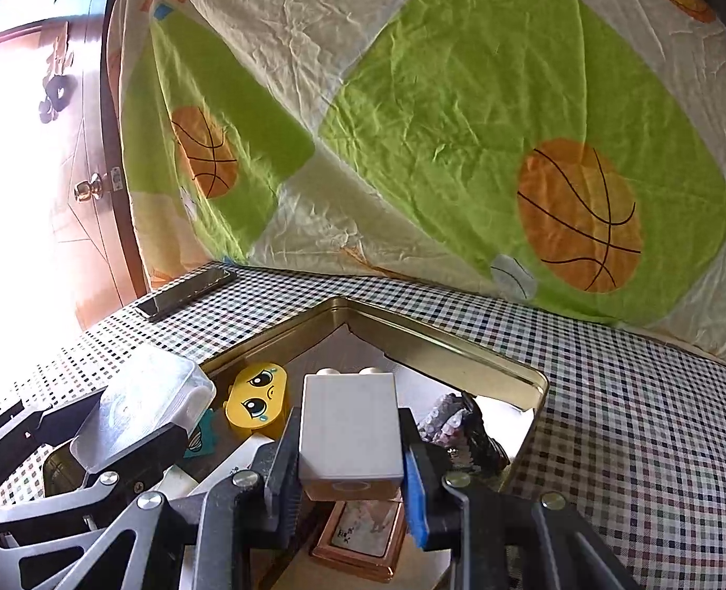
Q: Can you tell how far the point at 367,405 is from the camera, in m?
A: 0.099 meters.
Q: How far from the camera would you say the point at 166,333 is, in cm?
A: 34.0 centimeters.
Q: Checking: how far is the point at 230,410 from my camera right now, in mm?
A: 183 millimeters.
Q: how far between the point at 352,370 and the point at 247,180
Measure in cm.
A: 33.0 centimeters.
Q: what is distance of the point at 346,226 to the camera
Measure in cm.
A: 41.9 centimeters.
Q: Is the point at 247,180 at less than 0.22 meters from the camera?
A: No.
